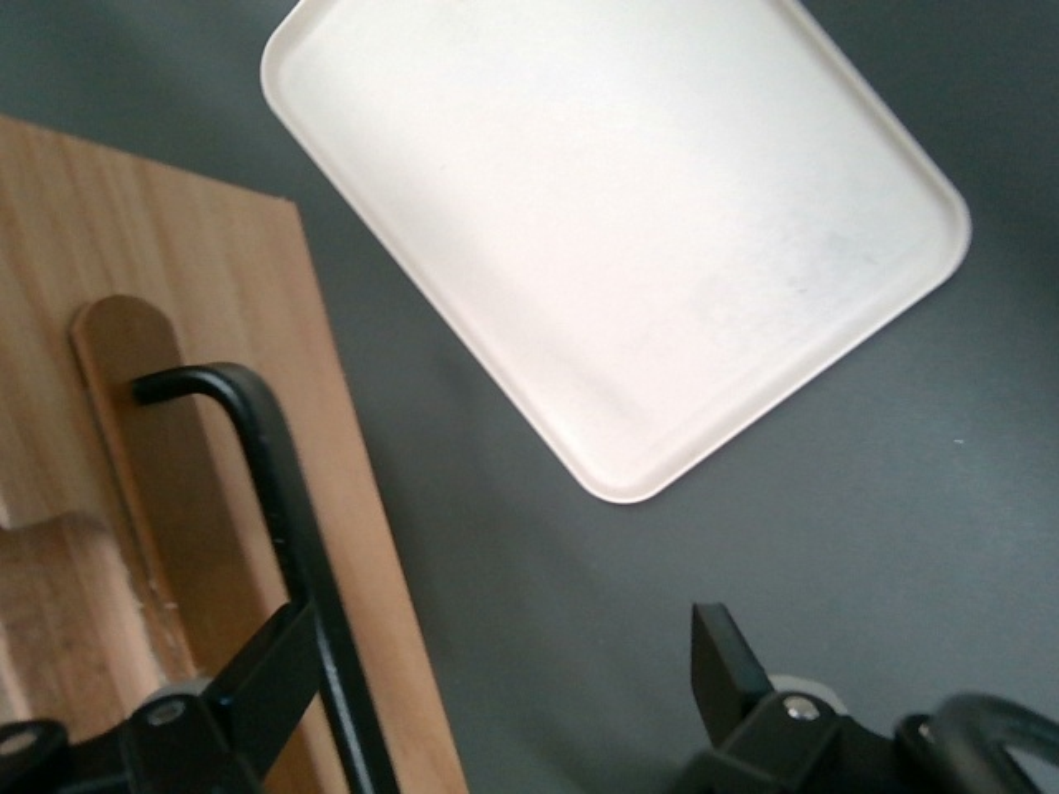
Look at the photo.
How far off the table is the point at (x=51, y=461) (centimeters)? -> 29.8 cm
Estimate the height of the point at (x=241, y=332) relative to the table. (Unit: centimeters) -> 22.2 cm
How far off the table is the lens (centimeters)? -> 40.7 cm
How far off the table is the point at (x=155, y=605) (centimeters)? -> 29.2 cm
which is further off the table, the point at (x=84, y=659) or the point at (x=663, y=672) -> the point at (x=84, y=659)
